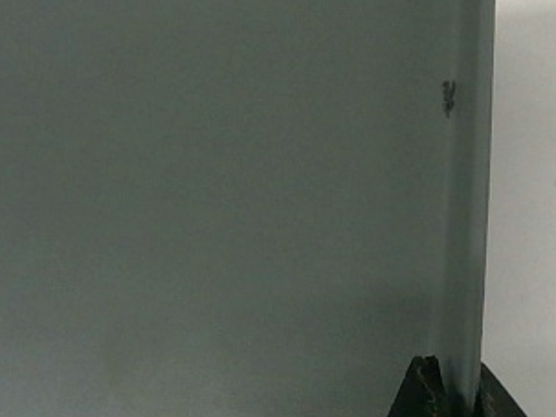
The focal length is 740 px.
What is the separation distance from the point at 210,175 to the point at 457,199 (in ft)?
0.158

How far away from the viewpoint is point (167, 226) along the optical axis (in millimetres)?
136

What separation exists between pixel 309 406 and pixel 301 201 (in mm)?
35

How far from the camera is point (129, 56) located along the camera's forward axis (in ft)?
0.524

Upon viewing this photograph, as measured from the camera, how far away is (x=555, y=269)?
23.8 cm

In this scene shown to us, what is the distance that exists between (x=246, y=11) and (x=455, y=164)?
0.060m

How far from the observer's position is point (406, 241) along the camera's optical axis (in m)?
0.115

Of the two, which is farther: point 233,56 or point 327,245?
point 233,56

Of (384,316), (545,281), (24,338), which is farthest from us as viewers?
(545,281)

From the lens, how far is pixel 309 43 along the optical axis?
0.462 feet

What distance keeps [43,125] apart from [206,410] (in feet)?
0.244

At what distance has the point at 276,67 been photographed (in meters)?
0.142

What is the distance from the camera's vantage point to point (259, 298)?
12.2 centimetres

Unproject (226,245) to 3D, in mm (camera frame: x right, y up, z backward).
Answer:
(-8, -6, -129)

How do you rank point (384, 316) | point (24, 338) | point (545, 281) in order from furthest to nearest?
point (545, 281) > point (24, 338) > point (384, 316)

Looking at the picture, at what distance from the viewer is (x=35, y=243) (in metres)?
0.147

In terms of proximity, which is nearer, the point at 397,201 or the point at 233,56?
the point at 397,201

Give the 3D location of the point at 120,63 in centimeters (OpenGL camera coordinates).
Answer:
(-3.2, 3.0, -16.0)

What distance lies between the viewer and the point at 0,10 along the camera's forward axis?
0.604ft

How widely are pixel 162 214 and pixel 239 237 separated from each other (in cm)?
1.7

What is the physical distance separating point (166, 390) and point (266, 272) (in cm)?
2.5

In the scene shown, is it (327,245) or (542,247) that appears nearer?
(327,245)

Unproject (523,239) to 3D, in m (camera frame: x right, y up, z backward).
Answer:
(0.085, -0.011, -0.247)
